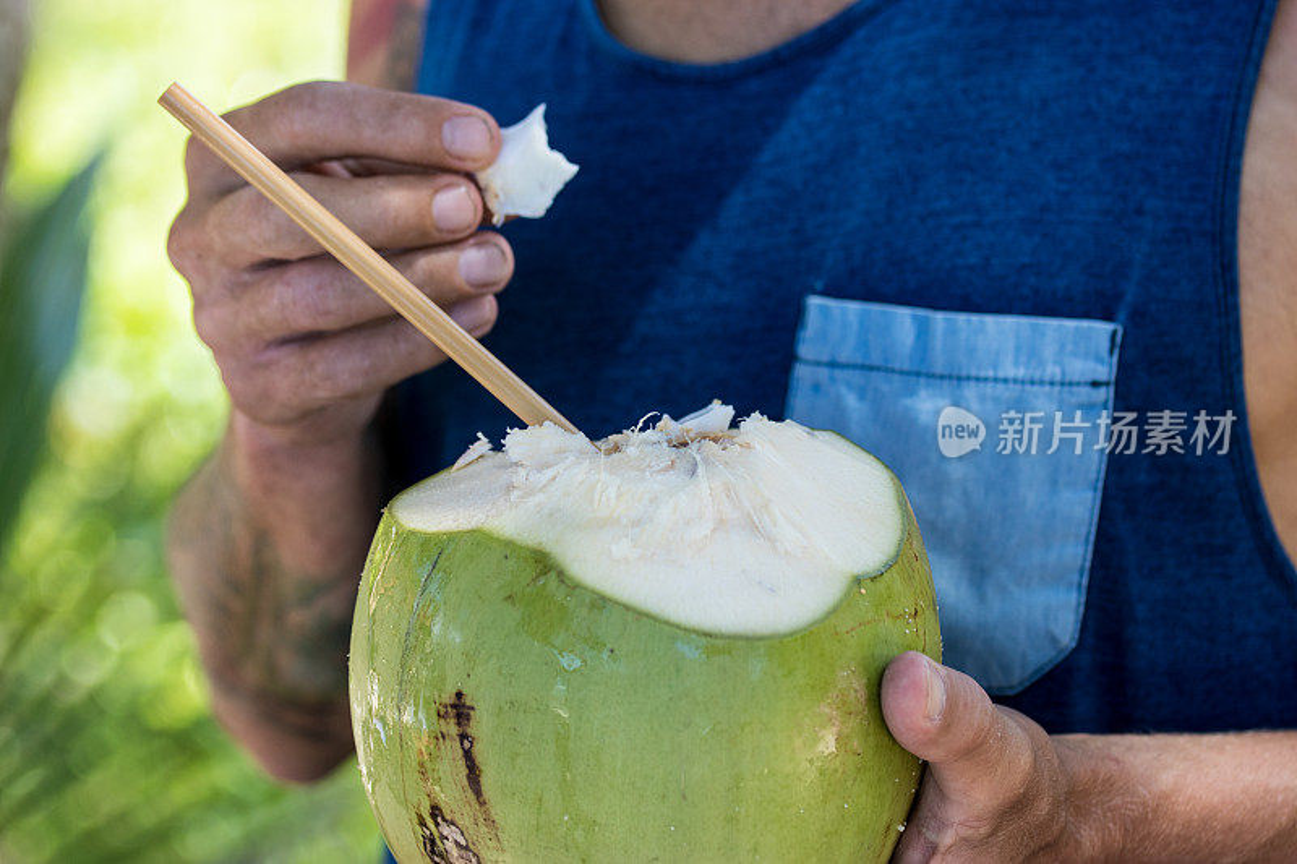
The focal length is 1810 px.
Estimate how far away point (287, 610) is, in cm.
71.3
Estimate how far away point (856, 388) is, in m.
0.59
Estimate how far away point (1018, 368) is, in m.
0.57
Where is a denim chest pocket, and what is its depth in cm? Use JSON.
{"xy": [978, 457], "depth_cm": 57.4}
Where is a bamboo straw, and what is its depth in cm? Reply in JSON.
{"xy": [362, 258], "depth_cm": 51.1}
